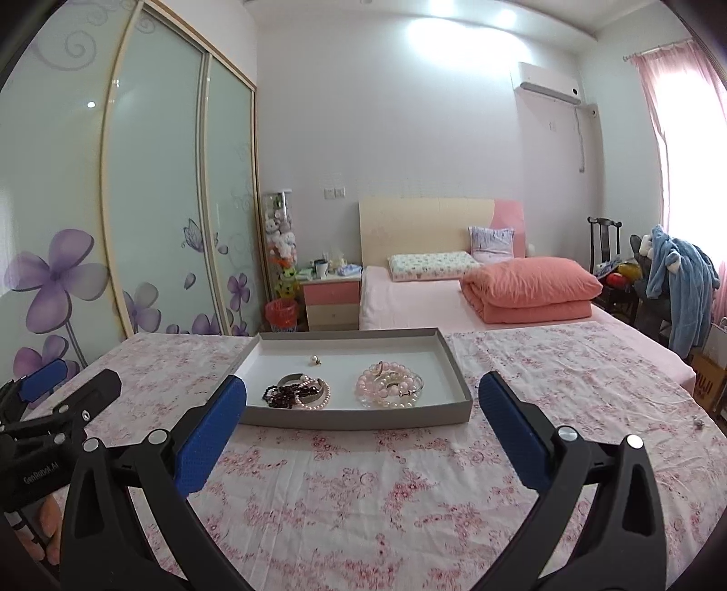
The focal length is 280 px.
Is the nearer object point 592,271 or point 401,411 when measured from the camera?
point 401,411

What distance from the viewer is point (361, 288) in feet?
6.647

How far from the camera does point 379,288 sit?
1.799 metres

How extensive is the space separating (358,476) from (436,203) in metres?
2.240

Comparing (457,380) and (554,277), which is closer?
(457,380)

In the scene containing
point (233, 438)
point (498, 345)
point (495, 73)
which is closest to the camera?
point (233, 438)

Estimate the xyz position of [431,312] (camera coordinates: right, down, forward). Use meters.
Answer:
(0.348, 0.089, 1.404)

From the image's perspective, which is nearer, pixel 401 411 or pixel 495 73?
pixel 401 411

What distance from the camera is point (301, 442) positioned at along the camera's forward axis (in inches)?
10.94

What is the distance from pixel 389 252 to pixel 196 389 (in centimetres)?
203.6

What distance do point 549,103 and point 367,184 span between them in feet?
7.031

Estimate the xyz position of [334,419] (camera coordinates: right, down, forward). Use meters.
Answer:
(-0.032, 0.137, 0.286)

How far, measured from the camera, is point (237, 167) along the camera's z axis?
1.842 m

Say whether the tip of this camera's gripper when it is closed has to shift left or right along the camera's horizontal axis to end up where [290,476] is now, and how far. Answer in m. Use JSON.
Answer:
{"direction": "left", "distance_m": 0.074}

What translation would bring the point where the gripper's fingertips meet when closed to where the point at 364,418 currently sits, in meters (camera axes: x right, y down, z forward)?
(0.000, 0.098, 0.155)

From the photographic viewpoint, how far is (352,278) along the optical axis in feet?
6.791

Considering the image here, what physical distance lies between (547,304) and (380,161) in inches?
67.51

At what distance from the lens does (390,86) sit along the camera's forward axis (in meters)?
1.934

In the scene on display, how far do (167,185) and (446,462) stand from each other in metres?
1.556

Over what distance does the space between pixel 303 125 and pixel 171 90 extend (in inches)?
50.97

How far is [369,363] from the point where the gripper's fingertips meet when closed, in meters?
0.311

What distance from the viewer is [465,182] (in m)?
2.173

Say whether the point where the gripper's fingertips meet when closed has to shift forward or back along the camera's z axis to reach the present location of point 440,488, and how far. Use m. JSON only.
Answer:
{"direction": "forward", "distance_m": 0.077}

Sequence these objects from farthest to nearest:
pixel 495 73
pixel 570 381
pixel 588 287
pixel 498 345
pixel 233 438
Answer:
pixel 495 73 → pixel 588 287 → pixel 498 345 → pixel 570 381 → pixel 233 438

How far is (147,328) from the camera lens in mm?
974

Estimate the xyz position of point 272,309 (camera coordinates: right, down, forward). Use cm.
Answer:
(-69.5, 10.9, 208.0)

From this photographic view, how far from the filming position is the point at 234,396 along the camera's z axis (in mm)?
94
